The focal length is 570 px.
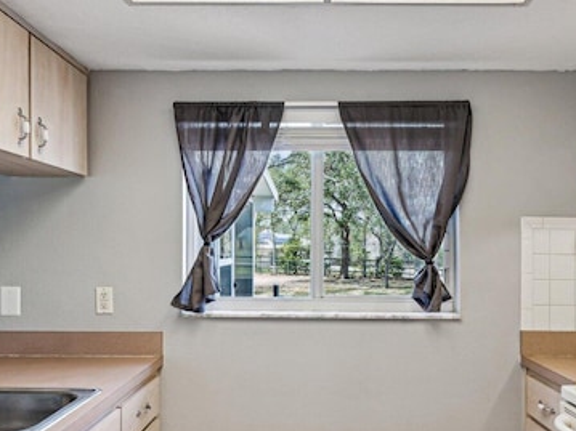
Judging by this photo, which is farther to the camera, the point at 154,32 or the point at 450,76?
the point at 450,76

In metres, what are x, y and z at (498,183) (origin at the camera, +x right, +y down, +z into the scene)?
(0.91, -0.13, 2.43)

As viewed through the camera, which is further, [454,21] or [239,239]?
[239,239]

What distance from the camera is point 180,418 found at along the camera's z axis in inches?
93.8

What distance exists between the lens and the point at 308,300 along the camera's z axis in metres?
2.55

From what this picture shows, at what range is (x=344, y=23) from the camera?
1971mm

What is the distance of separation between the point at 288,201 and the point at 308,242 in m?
0.21

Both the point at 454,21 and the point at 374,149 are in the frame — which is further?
the point at 374,149

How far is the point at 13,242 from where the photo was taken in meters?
2.47

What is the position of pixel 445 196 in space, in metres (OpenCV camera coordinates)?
(0.67, -0.08, 2.40)

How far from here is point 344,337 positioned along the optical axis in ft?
7.85

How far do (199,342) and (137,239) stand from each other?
0.52 metres

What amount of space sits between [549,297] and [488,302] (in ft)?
0.87

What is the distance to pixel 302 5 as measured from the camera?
6.03 feet

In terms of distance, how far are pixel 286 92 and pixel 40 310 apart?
55.5 inches

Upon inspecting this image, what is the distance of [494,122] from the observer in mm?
2453

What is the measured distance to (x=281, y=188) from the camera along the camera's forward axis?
2.61 m

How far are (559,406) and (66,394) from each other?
1717 millimetres

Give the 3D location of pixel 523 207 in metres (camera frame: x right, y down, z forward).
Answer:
(1.02, -0.03, 2.42)

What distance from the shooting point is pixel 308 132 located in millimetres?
2565

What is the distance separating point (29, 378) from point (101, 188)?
87 centimetres
